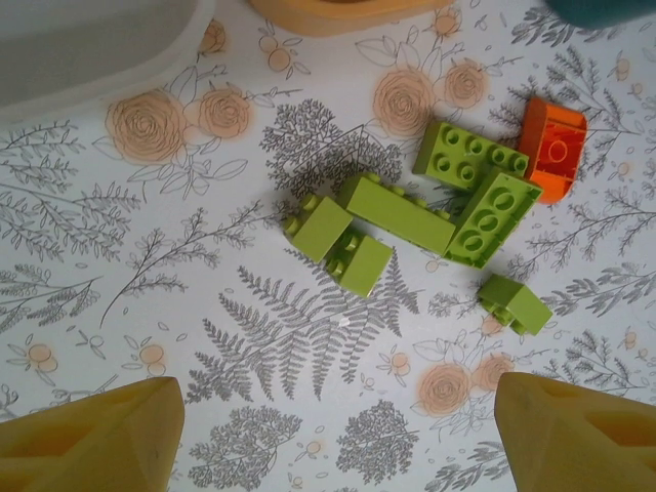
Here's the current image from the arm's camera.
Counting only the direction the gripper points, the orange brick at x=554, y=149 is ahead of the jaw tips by 181 mm.
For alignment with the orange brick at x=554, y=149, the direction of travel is right.
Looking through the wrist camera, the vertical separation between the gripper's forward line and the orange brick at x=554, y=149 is 18 mm up.
